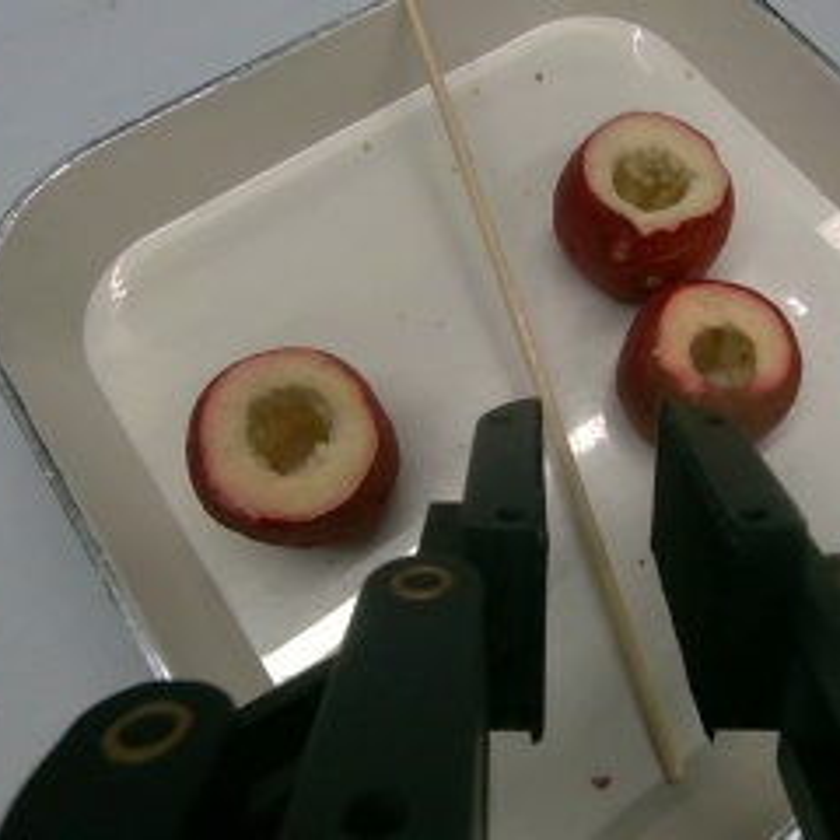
How wide do my fingers need to spread to hold the fruit at (x=292, y=442)? Answer in a sentence.
=> For the fruit at (x=292, y=442), the width is 30 mm.
Work out how far the thin wooden skewer at (x=565, y=463) is from the fruit at (x=292, y=442). Answer in a sentence.
=> The vector from the thin wooden skewer at (x=565, y=463) to the fruit at (x=292, y=442) has a length of 44 mm.
